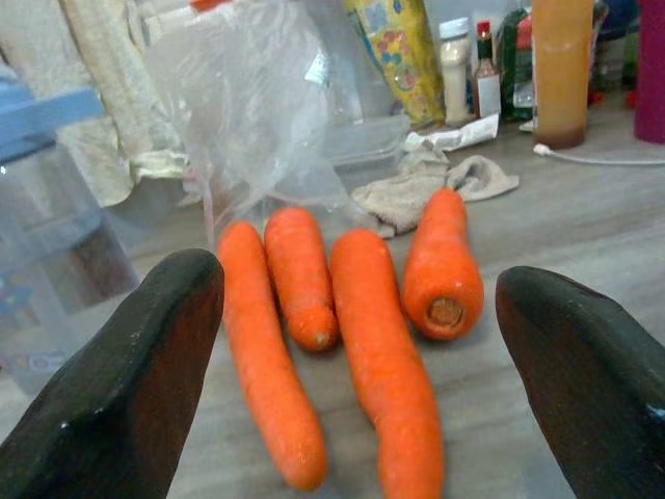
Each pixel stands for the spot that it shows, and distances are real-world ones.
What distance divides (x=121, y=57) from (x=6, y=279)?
21.77 inches

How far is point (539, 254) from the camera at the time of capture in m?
0.28

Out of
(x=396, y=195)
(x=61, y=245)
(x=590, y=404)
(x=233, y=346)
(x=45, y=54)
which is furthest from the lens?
(x=45, y=54)

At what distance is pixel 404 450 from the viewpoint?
0.15 meters

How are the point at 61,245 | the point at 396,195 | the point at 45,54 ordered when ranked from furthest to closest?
the point at 45,54 > the point at 396,195 > the point at 61,245

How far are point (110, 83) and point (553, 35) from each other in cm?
60.6

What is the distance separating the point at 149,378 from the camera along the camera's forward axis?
6.1cm

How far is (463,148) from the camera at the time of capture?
19.53 inches

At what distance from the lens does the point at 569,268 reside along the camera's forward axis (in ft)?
0.84

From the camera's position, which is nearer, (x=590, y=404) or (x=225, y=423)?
(x=590, y=404)

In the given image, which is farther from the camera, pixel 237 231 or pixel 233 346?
pixel 237 231

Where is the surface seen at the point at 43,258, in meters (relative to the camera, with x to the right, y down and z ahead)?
(-0.136, 0.004, 0.194)

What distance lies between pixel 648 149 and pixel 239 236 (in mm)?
373

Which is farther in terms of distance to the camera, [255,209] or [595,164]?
[595,164]

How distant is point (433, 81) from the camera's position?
57.4 centimetres

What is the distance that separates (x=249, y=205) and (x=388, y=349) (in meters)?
0.18

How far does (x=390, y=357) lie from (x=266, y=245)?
152 mm

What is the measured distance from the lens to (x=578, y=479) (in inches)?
2.79

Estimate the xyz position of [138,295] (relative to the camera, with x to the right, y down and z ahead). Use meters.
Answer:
(-0.034, 0.008, 0.073)

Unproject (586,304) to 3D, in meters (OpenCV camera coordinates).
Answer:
(0.043, 0.009, 0.072)

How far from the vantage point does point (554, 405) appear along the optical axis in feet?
0.26

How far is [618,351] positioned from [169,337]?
6.9 cm

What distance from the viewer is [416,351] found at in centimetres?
19.3
